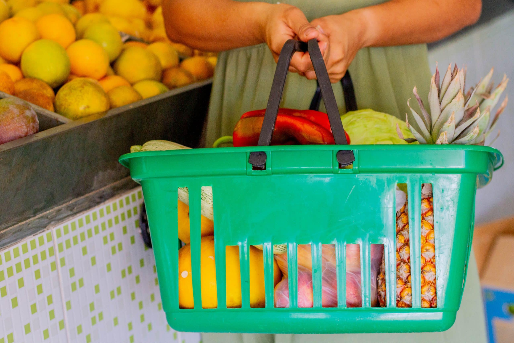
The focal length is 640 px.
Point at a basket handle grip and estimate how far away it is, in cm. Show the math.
Pixel: (278, 95)
Endpoints: (264, 169), (304, 41)
Apparent size = sqrt((304 - 264)**2 + (169 - 41)**2) = 134 px
Actual size ~ 14.8 cm
Distance from the camera = focal length * actual size / apparent size = 640 * 14.8 / 134 = 70.7 cm
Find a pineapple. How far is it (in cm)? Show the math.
Pixel: (441, 129)
Endpoints: (398, 306), (463, 69)
Apparent size = sqrt((463 - 398)**2 + (306 - 69)**2) = 246 px
Actual size ~ 30.3 cm
Distance from the camera = focal length * actual size / apparent size = 640 * 30.3 / 246 = 78.8 cm
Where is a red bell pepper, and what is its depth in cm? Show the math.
Pixel: (286, 128)
Endpoints: (234, 129), (345, 131)
Apparent size = sqrt((345 - 234)**2 + (131 - 129)**2) = 111 px
Actual size ~ 13.8 cm
Distance from the camera = focal length * actual size / apparent size = 640 * 13.8 / 111 = 79.6 cm
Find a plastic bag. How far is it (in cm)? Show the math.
Pixel: (329, 276)
Endpoints: (276, 285), (379, 268)
Apparent size = sqrt((379 - 276)**2 + (285 - 268)**2) = 104 px
Actual size ~ 12.7 cm
Distance from the camera = focal length * actual size / apparent size = 640 * 12.7 / 104 = 78.2 cm
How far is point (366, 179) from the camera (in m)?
0.733
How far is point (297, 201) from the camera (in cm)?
74.4
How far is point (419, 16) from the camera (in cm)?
98.8
